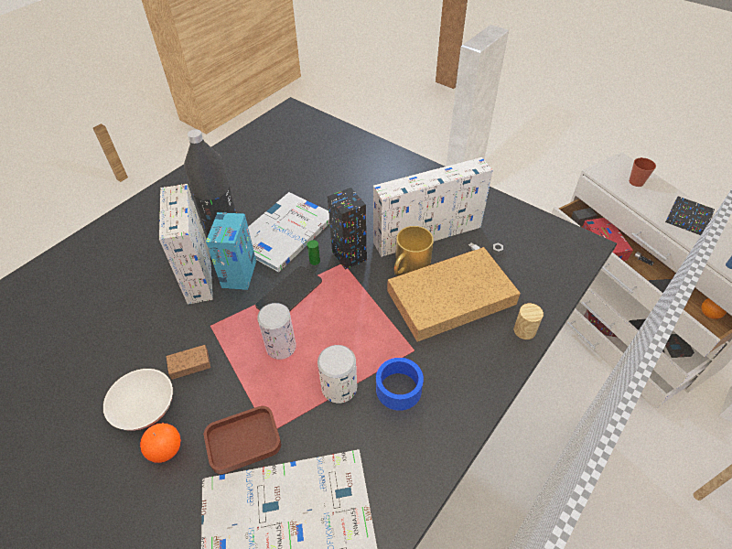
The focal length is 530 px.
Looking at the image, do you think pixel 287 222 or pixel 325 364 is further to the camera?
pixel 287 222

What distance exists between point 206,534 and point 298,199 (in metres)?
0.86

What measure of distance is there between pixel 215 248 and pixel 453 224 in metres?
0.59

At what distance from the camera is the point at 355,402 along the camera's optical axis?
3.593 feet

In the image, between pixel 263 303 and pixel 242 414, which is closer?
pixel 242 414

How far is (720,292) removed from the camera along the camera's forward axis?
170.9 cm

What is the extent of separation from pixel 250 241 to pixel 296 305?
7.65 inches

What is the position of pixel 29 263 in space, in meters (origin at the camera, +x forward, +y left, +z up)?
(1.359, 0.855, 0.029)

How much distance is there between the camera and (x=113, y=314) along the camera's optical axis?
1249 millimetres

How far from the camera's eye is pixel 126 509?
96.4cm

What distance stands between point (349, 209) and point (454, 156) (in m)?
1.44

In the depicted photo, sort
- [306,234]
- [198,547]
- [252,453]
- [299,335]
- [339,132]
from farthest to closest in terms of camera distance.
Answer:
1. [339,132]
2. [306,234]
3. [299,335]
4. [252,453]
5. [198,547]

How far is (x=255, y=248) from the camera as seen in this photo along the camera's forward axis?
4.454 feet

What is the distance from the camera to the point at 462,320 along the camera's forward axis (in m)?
1.20

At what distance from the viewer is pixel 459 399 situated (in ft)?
3.60

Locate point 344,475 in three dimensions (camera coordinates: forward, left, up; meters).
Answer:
(0.998, 0.040, -0.375)

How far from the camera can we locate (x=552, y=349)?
2.15 m
